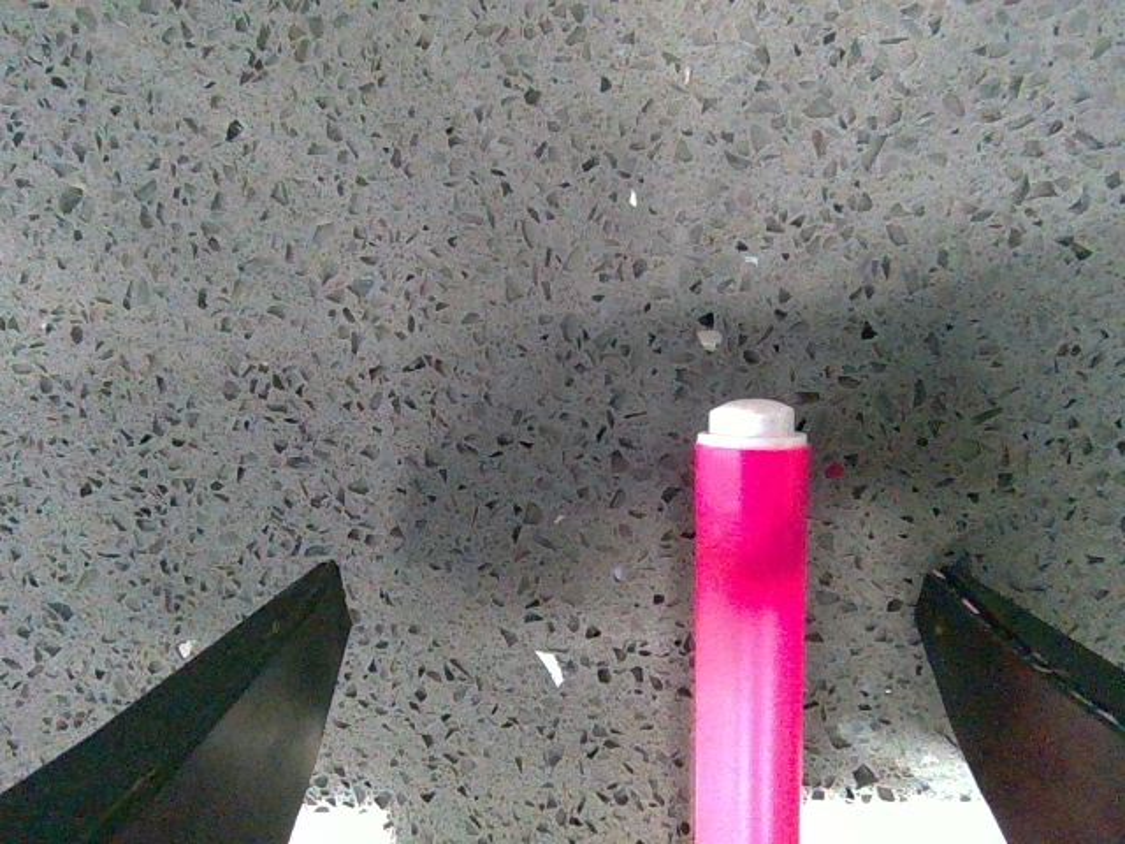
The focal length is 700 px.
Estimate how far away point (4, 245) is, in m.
0.116
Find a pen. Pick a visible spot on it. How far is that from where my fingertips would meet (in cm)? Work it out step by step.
Where the fingertips would meet: pixel (618, 588), depth: about 10.0 cm
Pen: pixel (753, 618), depth: about 9.2 cm
Ahead = object depth - fingertip depth = 9.2 - 10.0 = -0.8 cm
Right of the fingertips: about 1.7 cm
Down from the fingertips: about 0.2 cm
Straight-line distance = sqrt(ahead^2 + right^2 + down^2) = sqrt((-0.8)^2 + 1.7^2 + 0.2^2) = 1.9 cm
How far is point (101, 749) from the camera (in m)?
0.064
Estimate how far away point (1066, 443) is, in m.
0.095
